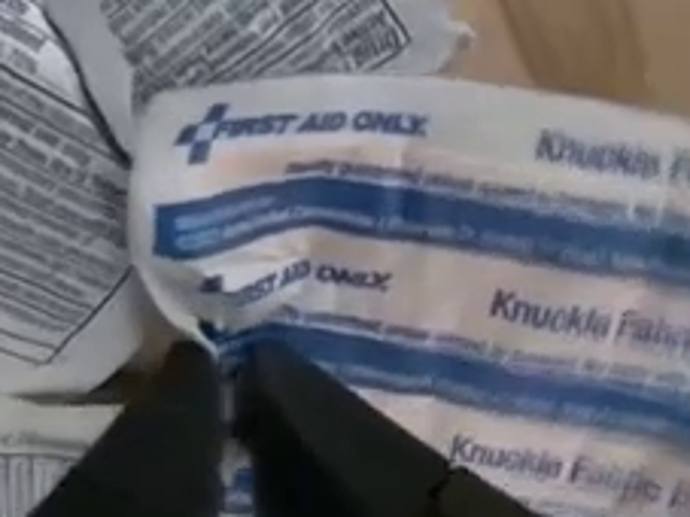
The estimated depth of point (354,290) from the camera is 11 centimetres.
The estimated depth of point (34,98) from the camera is 9 centimetres.
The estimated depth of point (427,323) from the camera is 11 centimetres.
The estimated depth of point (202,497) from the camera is 7 centimetres.
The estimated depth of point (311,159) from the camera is 10 centimetres.
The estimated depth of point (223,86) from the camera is 9 centimetres.
